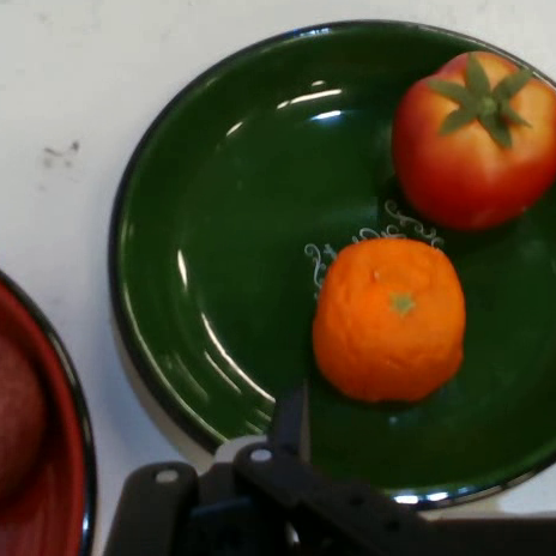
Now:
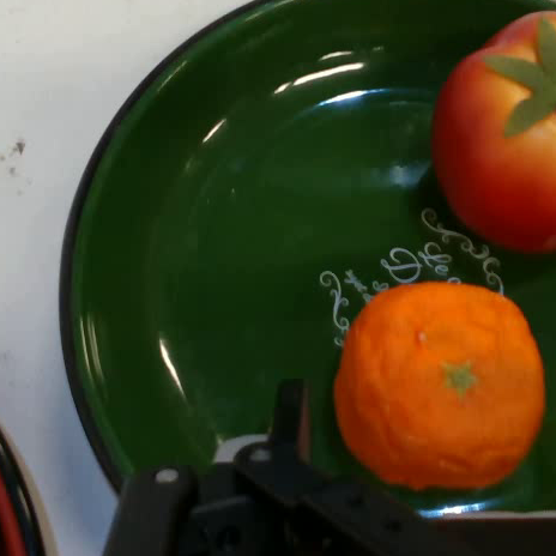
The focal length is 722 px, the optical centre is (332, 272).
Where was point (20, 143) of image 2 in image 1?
[76, 143]
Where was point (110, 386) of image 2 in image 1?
[145, 313]
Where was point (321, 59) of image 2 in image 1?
[313, 84]
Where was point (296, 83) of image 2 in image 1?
[293, 101]
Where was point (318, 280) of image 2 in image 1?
[303, 251]
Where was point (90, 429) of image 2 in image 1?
[130, 340]
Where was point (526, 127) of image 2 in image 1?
[455, 130]
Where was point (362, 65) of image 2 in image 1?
[342, 90]
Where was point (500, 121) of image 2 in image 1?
[437, 126]
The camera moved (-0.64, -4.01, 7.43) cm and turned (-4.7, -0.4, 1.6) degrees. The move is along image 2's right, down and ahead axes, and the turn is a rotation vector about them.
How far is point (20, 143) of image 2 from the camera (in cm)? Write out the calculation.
Same point in image 1: (76, 143)
Lens distortion: small
With the camera's turn undone = (76, 143) rotated by (4.7, 0.4, -1.6) degrees = (73, 89)
Parallax in y = 89 - 143 = -54 px
Pixels from centre = 89 - 272 = -183 px
Depth = (focal length * move down - pixels from centre * move ahead) / parallax = (722 * (-4.01) - (-183) * 7.43) / (-54) = (-2895.22 - (-1359.69)) / (-54) = -1535.53 / (-54) = 28.4 cm
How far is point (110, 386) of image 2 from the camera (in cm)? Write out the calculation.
Same point in image 1: (145, 313)
Lens distortion: small
With the camera's turn undone = (145, 313) rotated by (4.7, 0.4, -1.6) degrees = (151, 259)
Parallax in y = 259 - 386 = -127 px
Pixels from centre = 259 - 272 = -13 px
Depth = (focal length * move down - pixels from centre * move ahead) / parallax = (722 * (-4.01) - (-13) * 7.43) / (-127) = (-2895.22 - (-96.59)) / (-127) = -2798.63 / (-127) = 22.0 cm
